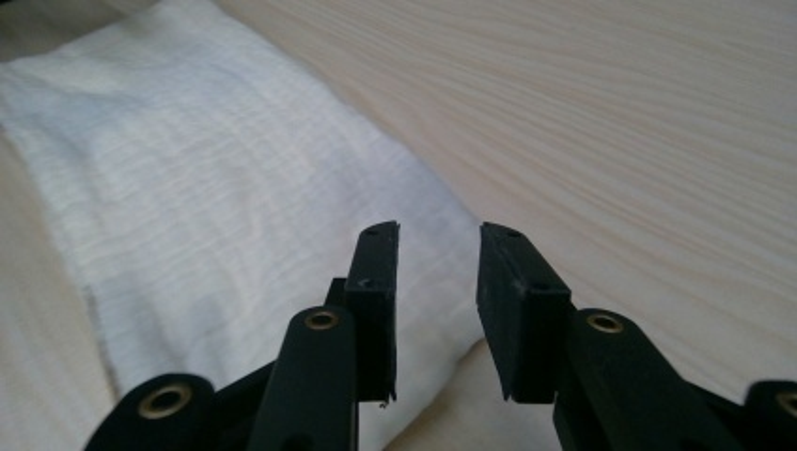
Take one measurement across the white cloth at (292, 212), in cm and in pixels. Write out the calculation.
Physical span ≈ 14.8 cm
Edge pixels: (88, 301), (415, 159)
Span in the image = √((415 - 88)² + (301 - 159)²) = 357 px
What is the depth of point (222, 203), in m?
0.18
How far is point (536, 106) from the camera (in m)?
0.21
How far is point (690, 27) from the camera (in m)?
0.25
